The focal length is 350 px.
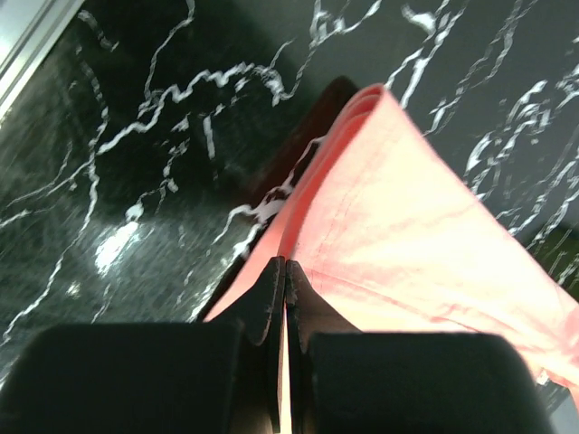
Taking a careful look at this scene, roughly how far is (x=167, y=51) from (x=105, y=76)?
0.077 ft

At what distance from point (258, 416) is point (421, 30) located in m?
0.185

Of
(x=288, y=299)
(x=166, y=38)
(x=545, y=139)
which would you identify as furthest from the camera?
(x=545, y=139)

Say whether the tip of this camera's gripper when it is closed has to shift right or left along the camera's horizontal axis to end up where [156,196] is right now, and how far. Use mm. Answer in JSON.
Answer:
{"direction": "left", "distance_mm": 55}

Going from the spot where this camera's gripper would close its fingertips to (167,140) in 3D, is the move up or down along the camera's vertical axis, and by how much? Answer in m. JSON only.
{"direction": "up", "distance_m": 0.051}

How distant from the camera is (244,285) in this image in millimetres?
191

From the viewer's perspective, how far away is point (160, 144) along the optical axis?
14.1 cm

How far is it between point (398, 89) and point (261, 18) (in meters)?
0.083

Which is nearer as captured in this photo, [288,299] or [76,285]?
[288,299]

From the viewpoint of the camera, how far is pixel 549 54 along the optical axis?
0.228 metres

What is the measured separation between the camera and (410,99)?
0.623 ft

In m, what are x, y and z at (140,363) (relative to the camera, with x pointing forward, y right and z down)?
(0.032, -0.014, 0.013)

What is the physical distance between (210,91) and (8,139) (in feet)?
0.233

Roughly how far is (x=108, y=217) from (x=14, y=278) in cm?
4.2

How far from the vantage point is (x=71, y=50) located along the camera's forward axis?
11.4 cm

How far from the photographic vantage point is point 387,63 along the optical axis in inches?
6.82

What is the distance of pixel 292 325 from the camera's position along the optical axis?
82 millimetres

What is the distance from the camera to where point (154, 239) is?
158 mm

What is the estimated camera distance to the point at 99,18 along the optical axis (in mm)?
114

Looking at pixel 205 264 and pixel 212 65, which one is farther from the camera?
pixel 205 264

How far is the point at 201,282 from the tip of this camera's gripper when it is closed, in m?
0.055

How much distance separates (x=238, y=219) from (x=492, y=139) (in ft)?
0.608

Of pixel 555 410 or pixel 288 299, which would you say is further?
pixel 555 410

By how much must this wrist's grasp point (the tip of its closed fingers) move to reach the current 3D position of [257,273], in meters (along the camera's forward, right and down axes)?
(0.039, -0.016, 0.009)

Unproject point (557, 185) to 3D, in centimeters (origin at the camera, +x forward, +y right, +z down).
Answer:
(31.6, 24.2, -3.1)

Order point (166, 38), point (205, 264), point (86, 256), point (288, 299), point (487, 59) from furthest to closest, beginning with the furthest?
1. point (487, 59)
2. point (205, 264)
3. point (86, 256)
4. point (166, 38)
5. point (288, 299)

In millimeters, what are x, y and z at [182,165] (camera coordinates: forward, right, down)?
(149, -46, -23)
